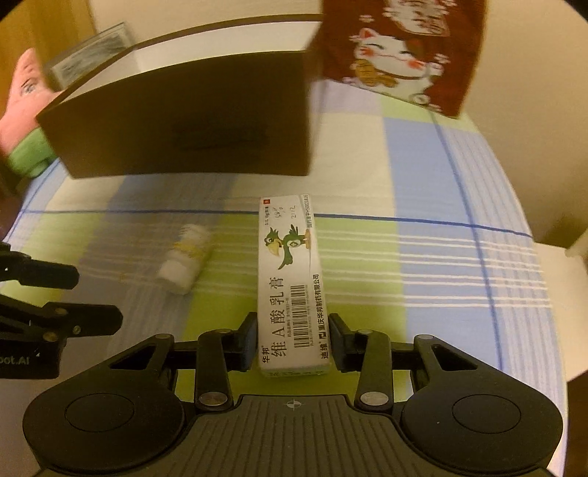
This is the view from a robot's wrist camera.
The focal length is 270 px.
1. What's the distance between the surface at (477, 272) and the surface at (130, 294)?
277 mm
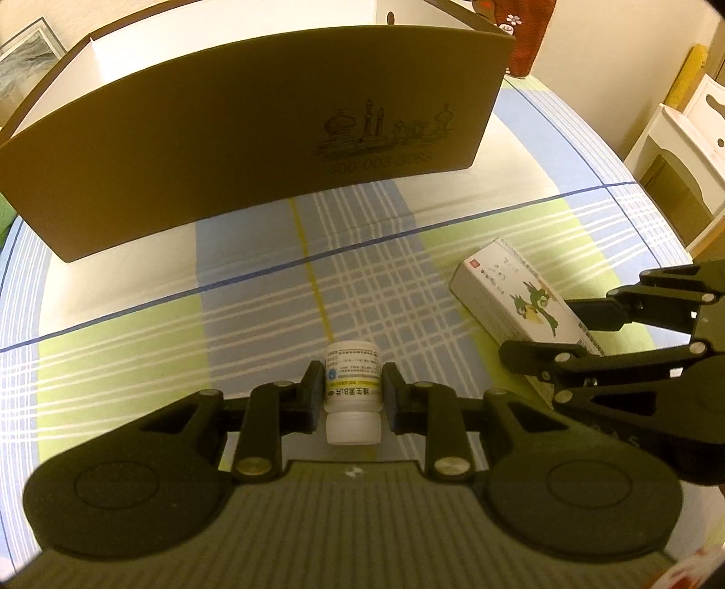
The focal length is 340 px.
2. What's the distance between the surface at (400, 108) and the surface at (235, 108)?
97 mm
